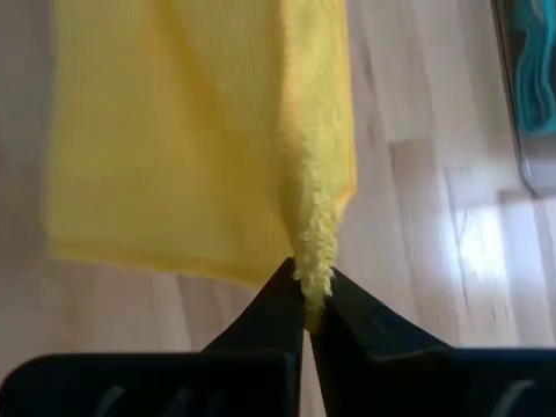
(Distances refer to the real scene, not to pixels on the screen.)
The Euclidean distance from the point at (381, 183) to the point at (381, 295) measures 6.3cm.
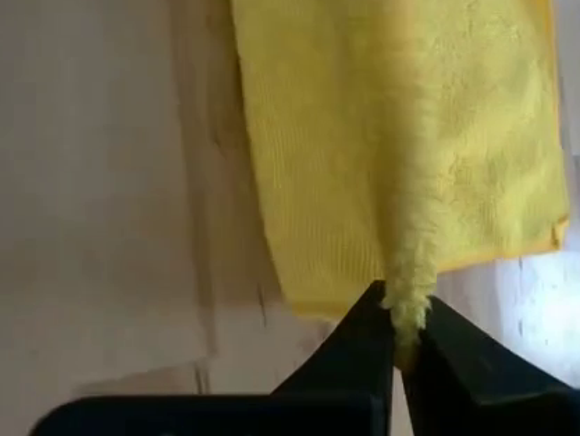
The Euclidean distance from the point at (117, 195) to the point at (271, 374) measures 8.2cm.
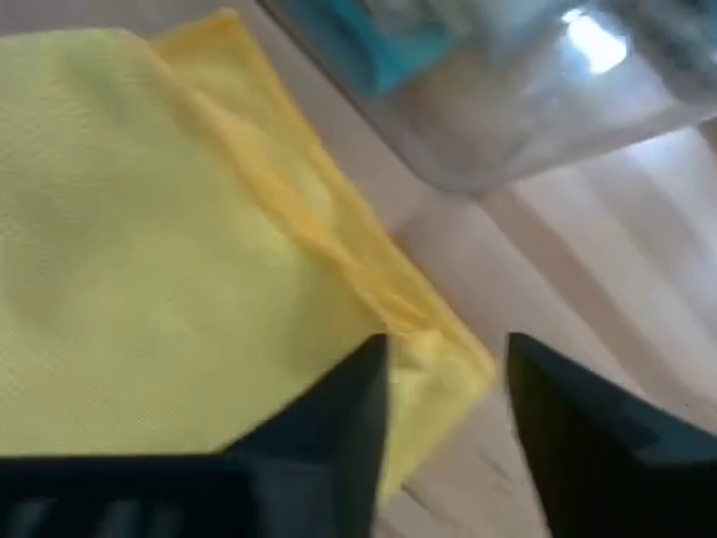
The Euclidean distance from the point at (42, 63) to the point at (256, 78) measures 5.7cm.
